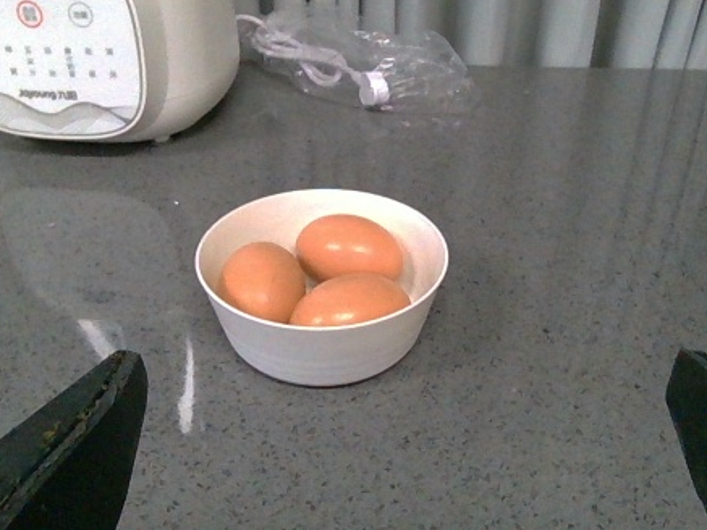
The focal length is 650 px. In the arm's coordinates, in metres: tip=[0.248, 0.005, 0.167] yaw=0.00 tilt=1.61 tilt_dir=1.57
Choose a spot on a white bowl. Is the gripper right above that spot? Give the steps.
White bowl: pixel (296, 354)
Where the gripper would land: below the picture
Offset right in the picture ≈ -0.029 m
Offset up in the picture ≈ 0.136 m
Picture right, in the arm's axes = (cos(yaw), sin(yaw)) = (cos(0.00), sin(0.00)) = (1.000, 0.000)
Picture up, in the arm's axes = (-sin(yaw), cos(yaw)) = (0.000, 1.000)
Move = offset right × picture right + offset up × picture up = -0.029 × (1.000, 0.000) + 0.136 × (0.000, 1.000) = (-0.029, 0.136) m
Goal = tip + move = (0.248, 0.005) + (-0.029, 0.136) = (0.219, 0.141) m
Distance to move = √((-0.029)² + 0.136²) = 0.139 m
Lined up (within 0.02 m)? 0.139 ≥ 0.02, so no
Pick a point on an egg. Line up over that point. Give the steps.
Egg: pixel (353, 298)
Where the gripper would land: below the picture
Offset right in the picture ≈ -0.005 m
Offset up in the picture ≈ 0.152 m
Picture right, in the arm's axes = (cos(yaw), sin(yaw)) = (cos(0.00), sin(0.00)) = (1.000, 0.000)
Picture up, in the arm's axes = (-sin(yaw), cos(yaw)) = (0.000, 1.000)
Move = offset right × picture right + offset up × picture up = -0.005 × (1.000, 0.000) + 0.152 × (0.000, 1.000) = (-0.005, 0.152) m
Goal = tip + move = (0.248, 0.005) + (-0.005, 0.152) = (0.243, 0.157) m
Distance to move = √((-0.005)² + 0.152²) = 0.152 m
Already lined up (within 0.02 m)? 0.152 ≥ 0.02, so no
